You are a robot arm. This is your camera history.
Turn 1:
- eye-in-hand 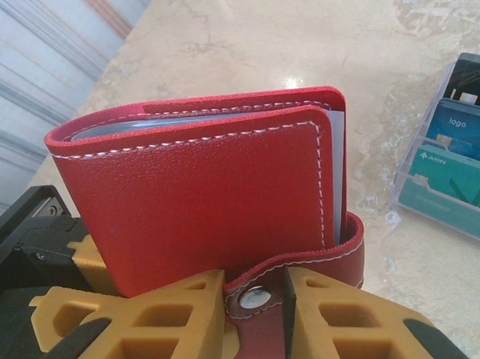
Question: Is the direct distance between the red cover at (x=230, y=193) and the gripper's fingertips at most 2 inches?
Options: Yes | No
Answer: Yes

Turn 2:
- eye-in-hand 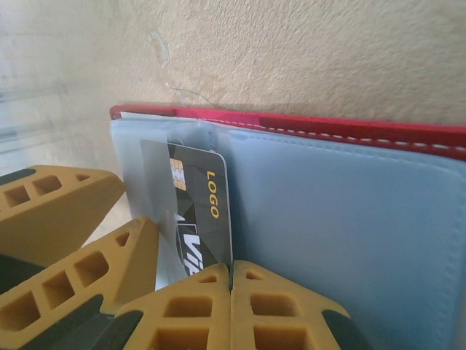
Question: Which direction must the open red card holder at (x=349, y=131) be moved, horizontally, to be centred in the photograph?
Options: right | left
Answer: left

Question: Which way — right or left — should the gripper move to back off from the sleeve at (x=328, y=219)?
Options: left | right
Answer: left

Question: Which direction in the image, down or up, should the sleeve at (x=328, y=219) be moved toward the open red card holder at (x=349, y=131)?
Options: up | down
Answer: up

